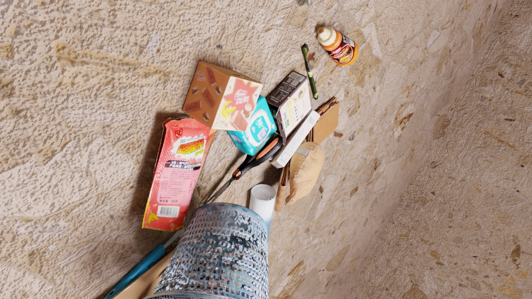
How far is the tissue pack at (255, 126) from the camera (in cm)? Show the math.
Opposite edges: (270, 110), (236, 147)
Real size across the view: about 10.2 cm
Size in pixels = sqrt((270 - 236)^2 + (147 - 110)^2) = 50 px
Focal length: about 380 px
Depth = focal length * real size / size in pixels = 380 * 10.2 / 50 = 77.5 cm
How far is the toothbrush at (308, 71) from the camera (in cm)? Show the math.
Opposite edges: (304, 44), (315, 99)
Real size across the view: about 13.6 cm
Size in pixels = sqrt((315 - 304)^2 + (99 - 44)^2) = 56 px
Depth = focal length * real size / size in pixels = 380 * 13.6 / 56 = 92.3 cm
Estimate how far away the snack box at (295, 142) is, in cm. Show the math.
Opposite edges: (316, 112), (275, 167)
Real size across the view: about 17.2 cm
Size in pixels = sqrt((316 - 275)^2 + (167 - 112)^2) = 69 px
Depth = focal length * real size / size in pixels = 380 * 17.2 / 69 = 94.7 cm
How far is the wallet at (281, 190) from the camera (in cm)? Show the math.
Opposite edges: (287, 162), (277, 212)
Real size across the view: about 12.9 cm
Size in pixels = sqrt((287 - 277)^2 + (212 - 162)^2) = 51 px
Depth = focal length * real size / size in pixels = 380 * 12.9 / 51 = 96.1 cm
